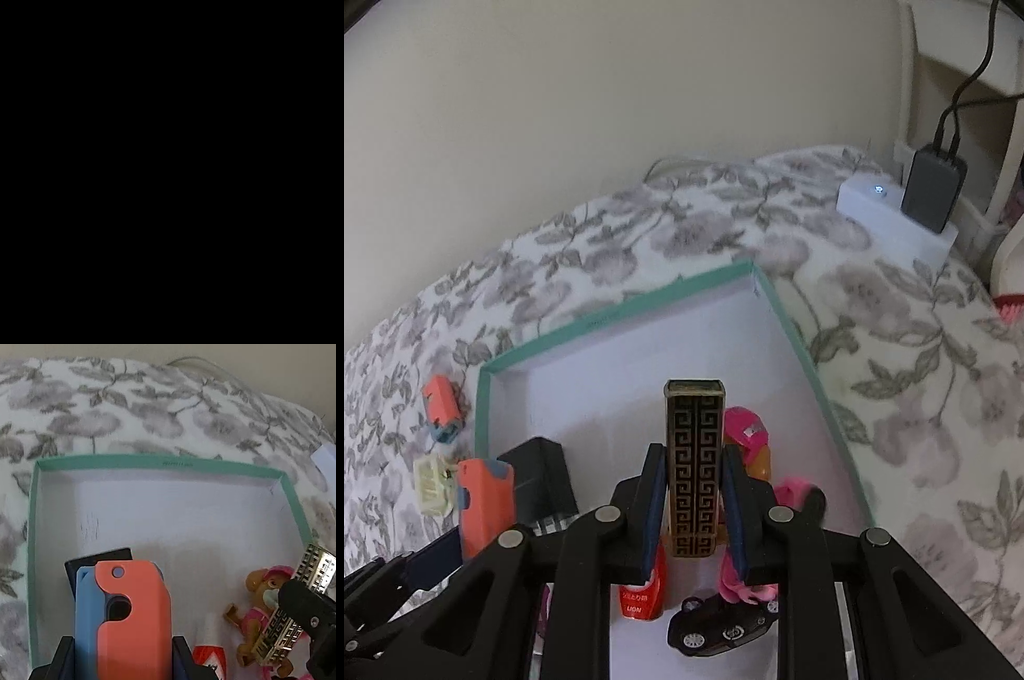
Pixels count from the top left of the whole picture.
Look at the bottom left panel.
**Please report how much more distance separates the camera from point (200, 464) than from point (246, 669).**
Something like 5.8cm.

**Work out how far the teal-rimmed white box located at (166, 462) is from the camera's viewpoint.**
Close to 22.0cm.

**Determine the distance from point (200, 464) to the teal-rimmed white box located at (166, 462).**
That's roughly 3.1cm.

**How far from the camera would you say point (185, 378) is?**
It's about 34.9cm away.

